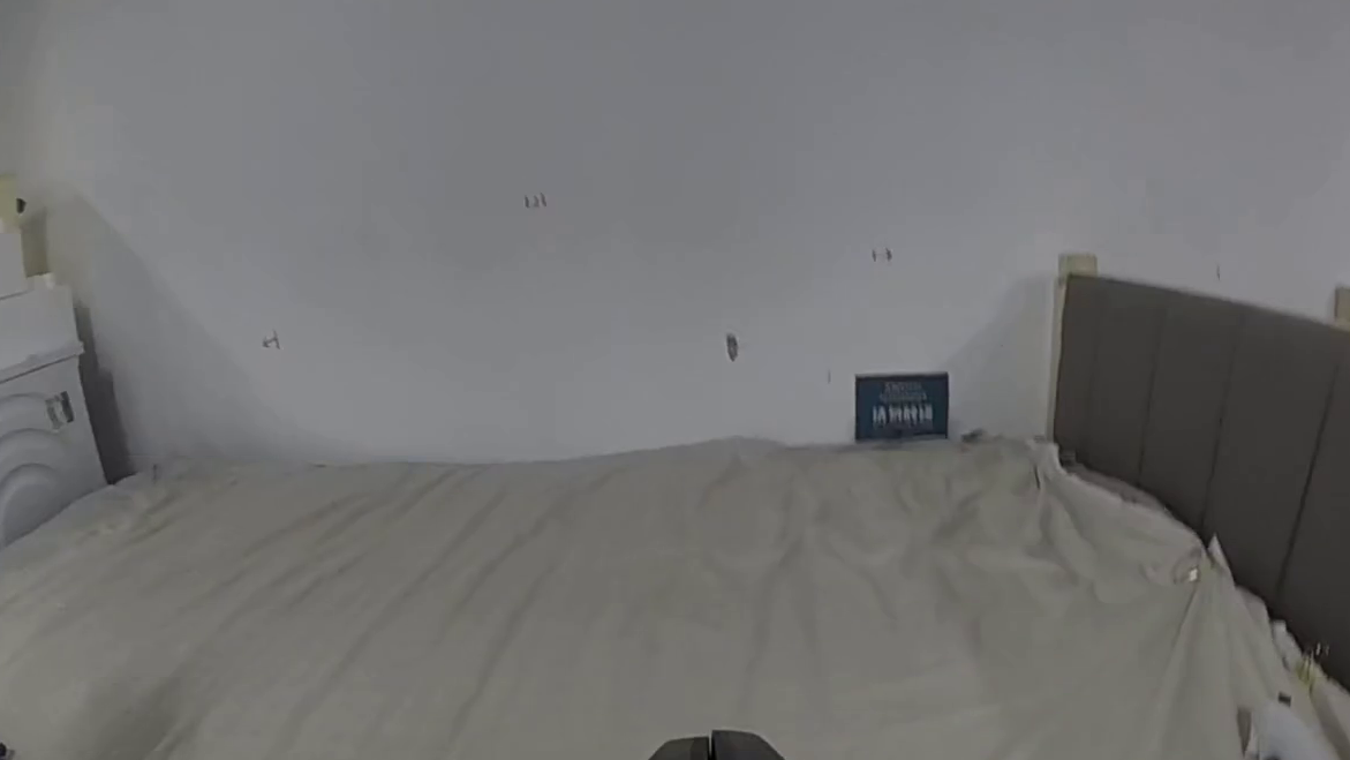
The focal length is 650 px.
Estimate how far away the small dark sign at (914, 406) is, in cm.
123.7
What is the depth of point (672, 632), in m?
0.61
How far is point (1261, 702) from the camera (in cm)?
36.9
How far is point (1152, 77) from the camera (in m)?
0.95
